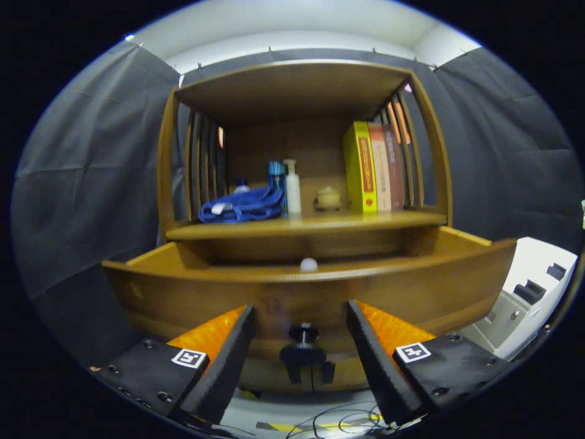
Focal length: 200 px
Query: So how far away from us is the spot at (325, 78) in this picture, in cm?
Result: 35.6 centimetres
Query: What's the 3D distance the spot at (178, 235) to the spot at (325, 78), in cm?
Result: 50.7 centimetres
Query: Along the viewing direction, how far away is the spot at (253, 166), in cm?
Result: 66.3 centimetres
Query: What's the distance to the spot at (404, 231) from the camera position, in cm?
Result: 40.2 centimetres
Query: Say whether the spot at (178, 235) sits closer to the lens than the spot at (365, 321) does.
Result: no
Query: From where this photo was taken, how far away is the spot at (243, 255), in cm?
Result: 45.6 centimetres
